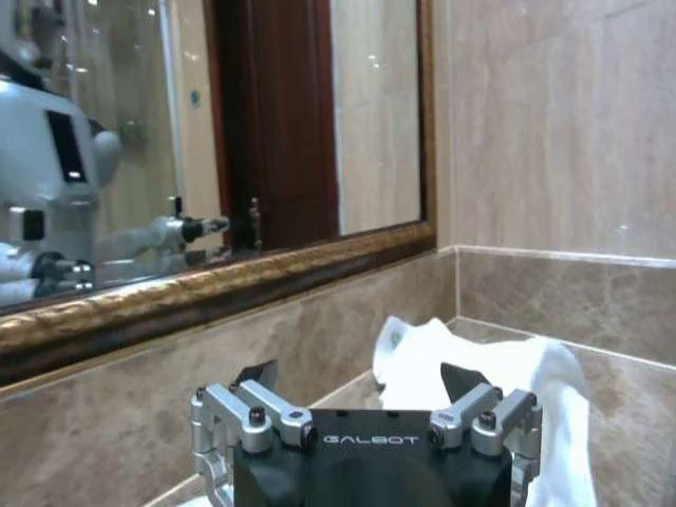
> Camera distance of the towel seen at [513, 362]?
~12 inches
> What's the distance to the spot at pixel [424, 296] from the camera position?
~26 inches
> What's the camera depth reading for the spot at pixel [341, 190]?
~39 inches
> Is the spot at pixel [172, 137] less than 40 inches away from where the picture was taken?
no
> How far back from the lens is the spot at pixel [649, 192]?
~20 inches
> how far away is the spot at pixel [424, 296] from the towel seen at [513, 362]
~14 inches
> Identify whichever of the spot at pixel [262, 398] and the spot at pixel [96, 30] lies farther from the camera.
the spot at pixel [96, 30]
> From this vantage point, how far off is the spot at pixel [111, 412]?
~13 inches
